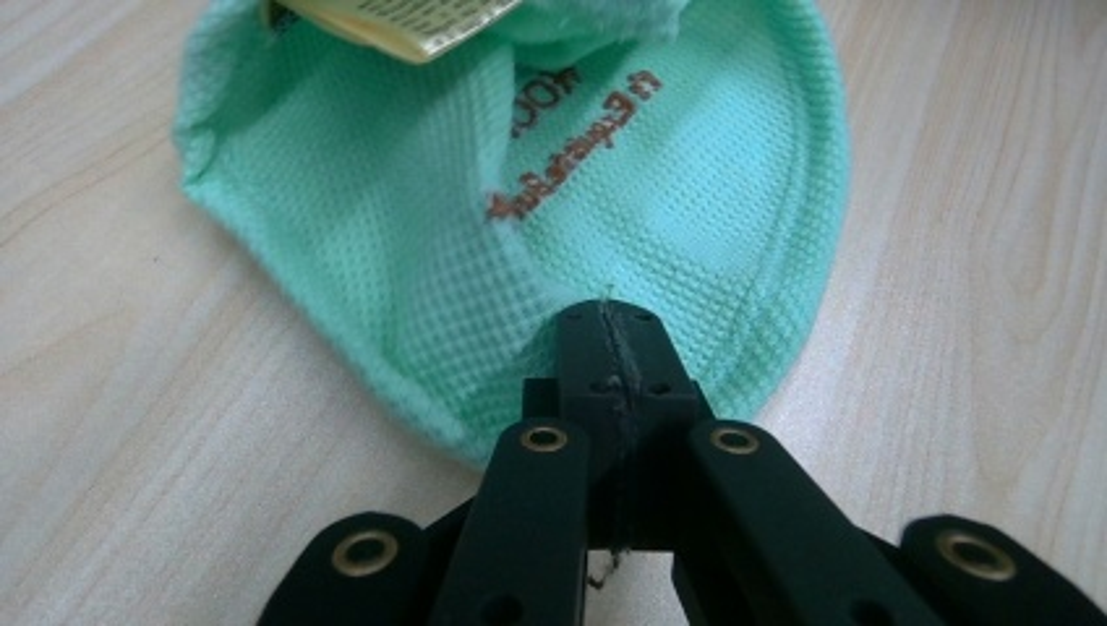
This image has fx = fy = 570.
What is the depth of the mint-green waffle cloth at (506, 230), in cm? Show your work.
True size ~ 12.1 cm
Edge pixels: (231, 230), (836, 230)
Size in the image = 836 - 231 = 605 px
Depth = focal length * true size / size in the image = 570 * 12.1 / 605 = 11.4 cm
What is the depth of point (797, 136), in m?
0.132
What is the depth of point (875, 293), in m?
0.132
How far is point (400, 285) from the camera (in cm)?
9.7
